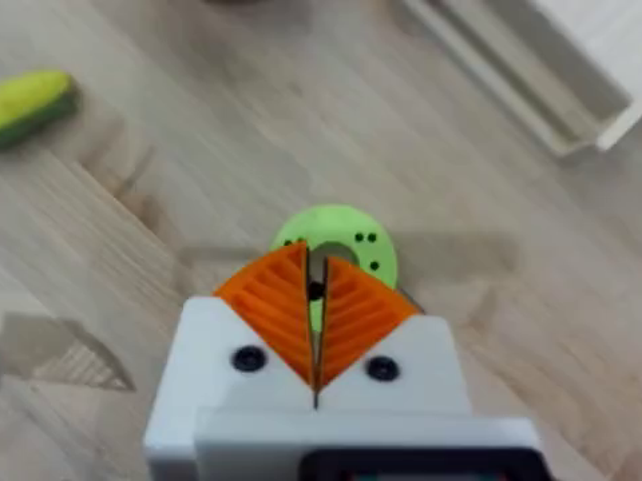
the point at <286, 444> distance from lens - 10.6 centimetres
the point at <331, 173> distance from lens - 35.6 centimetres
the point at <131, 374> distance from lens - 34.4 centimetres
